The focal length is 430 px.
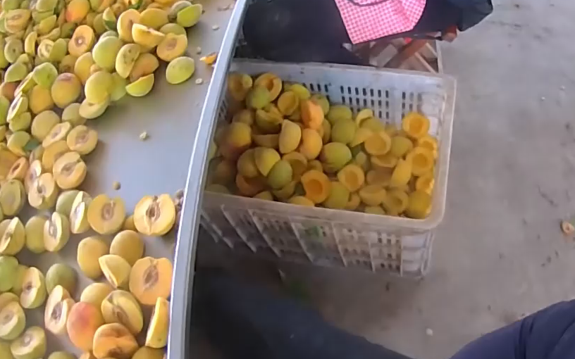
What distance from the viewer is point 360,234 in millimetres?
762

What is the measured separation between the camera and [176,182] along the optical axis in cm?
65.2

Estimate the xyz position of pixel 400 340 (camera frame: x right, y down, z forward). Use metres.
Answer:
(0.221, 0.335, 0.827)

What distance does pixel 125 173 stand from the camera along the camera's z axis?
695 mm

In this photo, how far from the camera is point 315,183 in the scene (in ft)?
2.78

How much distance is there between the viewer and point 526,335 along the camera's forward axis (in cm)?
27.6

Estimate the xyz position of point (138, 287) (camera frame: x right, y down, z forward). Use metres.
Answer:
(-0.203, 0.133, 0.531)

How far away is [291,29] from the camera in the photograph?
0.88 meters

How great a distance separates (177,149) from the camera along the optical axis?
68.4cm

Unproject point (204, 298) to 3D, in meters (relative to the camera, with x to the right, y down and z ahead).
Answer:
(-0.205, 0.267, 0.969)

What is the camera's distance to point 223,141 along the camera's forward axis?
90.1cm

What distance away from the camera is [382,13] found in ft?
2.72

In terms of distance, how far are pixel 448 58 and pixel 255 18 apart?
2.168 feet
